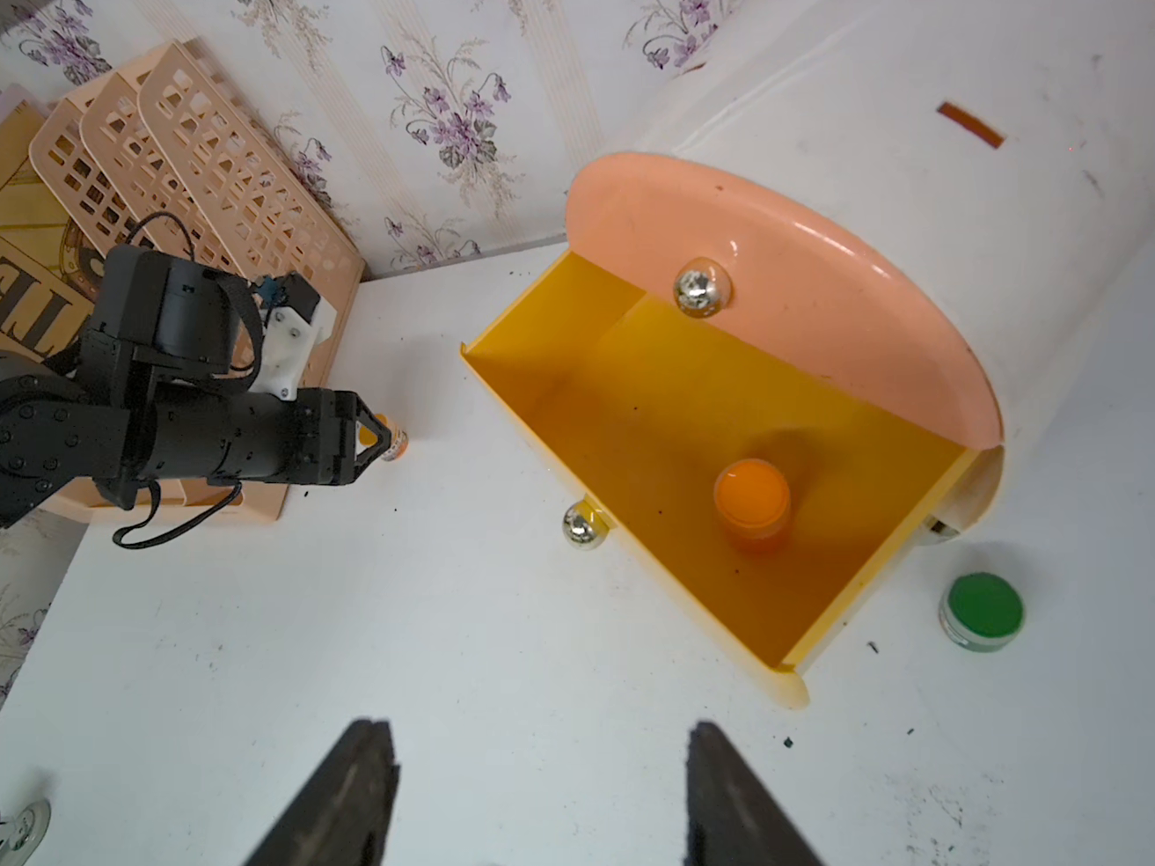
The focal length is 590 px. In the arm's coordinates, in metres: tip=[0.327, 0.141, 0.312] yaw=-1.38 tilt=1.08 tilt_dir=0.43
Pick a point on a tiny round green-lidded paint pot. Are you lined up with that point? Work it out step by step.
Tiny round green-lidded paint pot: pixel (981, 611)
Going straight down, the gripper lands at: (741, 800)
Error right in the picture ≈ 0.135 m
Error up in the picture ≈ 0.078 m
Picture right, in the arm's axes = (cos(yaw), sin(yaw)) = (cos(-1.38), sin(-1.38)) = (0.190, -0.982)
Picture up, in the arm's axes = (-sin(yaw), cos(yaw)) = (0.982, 0.190)
Move = error right × picture right + error up × picture up = 0.135 × (0.190, -0.982) + 0.078 × (0.982, 0.190) = (0.102, -0.118) m
Goal = tip + move = (0.327, 0.141) + (0.102, -0.118) = (0.429, 0.023) m
Length of the move = √(0.102² + (-0.118)²) = 0.156 m
Lined up (within 0.02 m)? 0.156 ≥ 0.02, so no
